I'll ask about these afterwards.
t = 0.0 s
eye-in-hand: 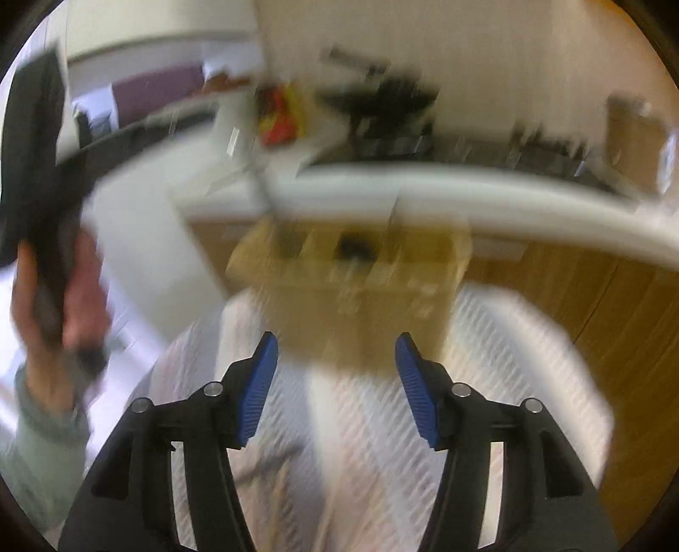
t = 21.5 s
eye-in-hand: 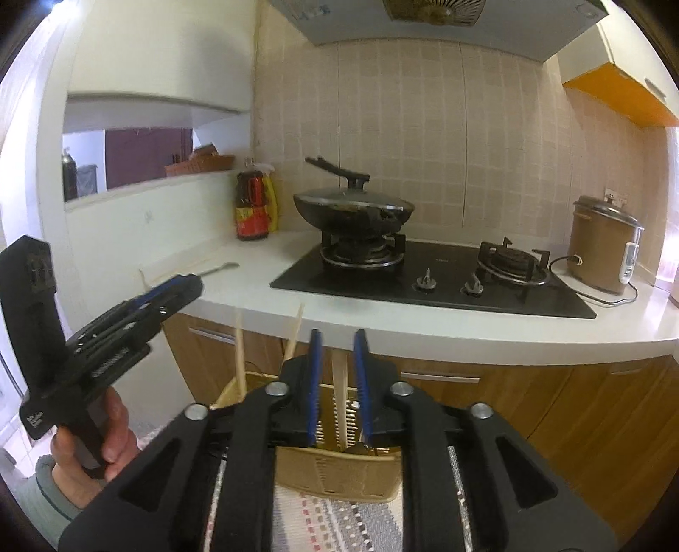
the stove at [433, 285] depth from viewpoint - 47.8cm
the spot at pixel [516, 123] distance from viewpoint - 63.1cm
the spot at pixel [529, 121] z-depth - 60.8cm
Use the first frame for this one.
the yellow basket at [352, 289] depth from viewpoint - 18.2cm
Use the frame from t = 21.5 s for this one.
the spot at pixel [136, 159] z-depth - 91.4cm
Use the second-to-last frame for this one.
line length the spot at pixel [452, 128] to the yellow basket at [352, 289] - 82.8cm
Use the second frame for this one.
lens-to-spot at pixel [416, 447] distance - 5.4cm
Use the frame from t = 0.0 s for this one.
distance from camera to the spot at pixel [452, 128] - 72.0cm
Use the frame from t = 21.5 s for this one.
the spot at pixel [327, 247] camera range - 71.2cm
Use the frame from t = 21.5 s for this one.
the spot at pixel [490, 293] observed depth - 46.9cm
